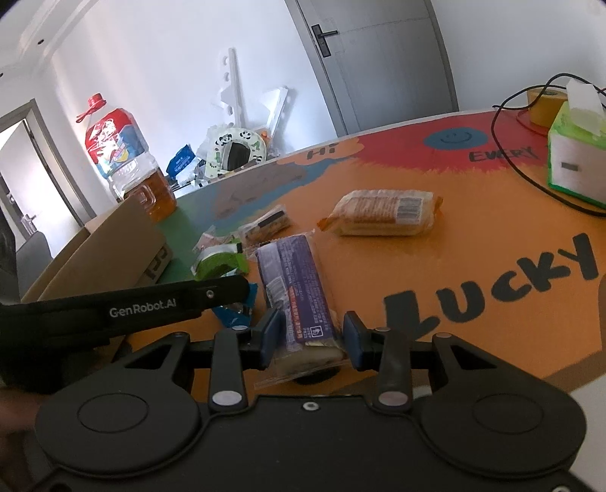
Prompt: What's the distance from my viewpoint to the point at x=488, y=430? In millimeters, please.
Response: 40

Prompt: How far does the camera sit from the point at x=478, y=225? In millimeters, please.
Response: 202

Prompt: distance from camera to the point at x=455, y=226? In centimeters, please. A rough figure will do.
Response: 21

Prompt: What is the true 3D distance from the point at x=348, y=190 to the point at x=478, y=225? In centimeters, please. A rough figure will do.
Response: 16

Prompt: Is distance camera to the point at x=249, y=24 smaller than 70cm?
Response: No.

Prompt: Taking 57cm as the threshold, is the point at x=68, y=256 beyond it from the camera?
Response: No.

